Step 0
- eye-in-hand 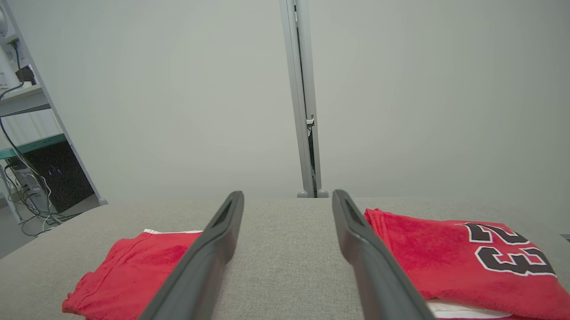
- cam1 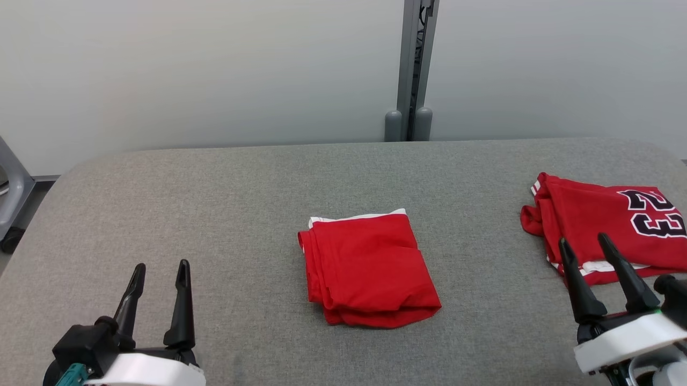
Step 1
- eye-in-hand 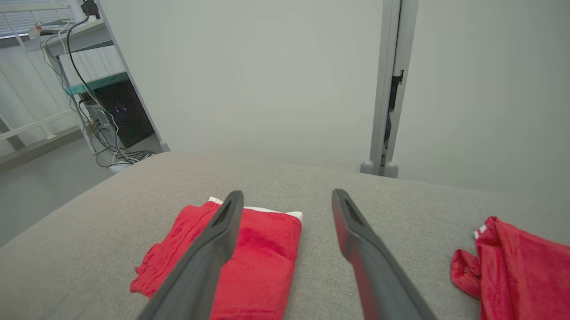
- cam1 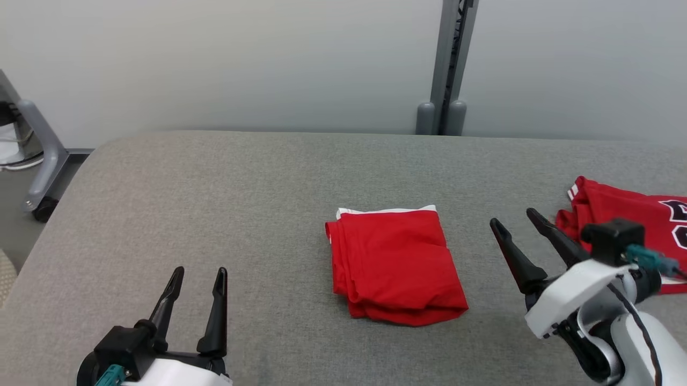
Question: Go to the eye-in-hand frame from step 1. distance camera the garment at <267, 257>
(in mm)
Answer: 241 mm

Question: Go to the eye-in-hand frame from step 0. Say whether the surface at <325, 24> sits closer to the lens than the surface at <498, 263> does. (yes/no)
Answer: no

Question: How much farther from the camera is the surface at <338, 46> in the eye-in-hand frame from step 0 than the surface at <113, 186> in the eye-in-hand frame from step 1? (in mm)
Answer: 89 mm

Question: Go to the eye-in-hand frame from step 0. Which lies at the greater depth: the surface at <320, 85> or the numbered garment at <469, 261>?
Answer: the surface at <320, 85>

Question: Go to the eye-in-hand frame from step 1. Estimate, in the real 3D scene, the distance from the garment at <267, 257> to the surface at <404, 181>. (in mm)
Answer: 310 mm

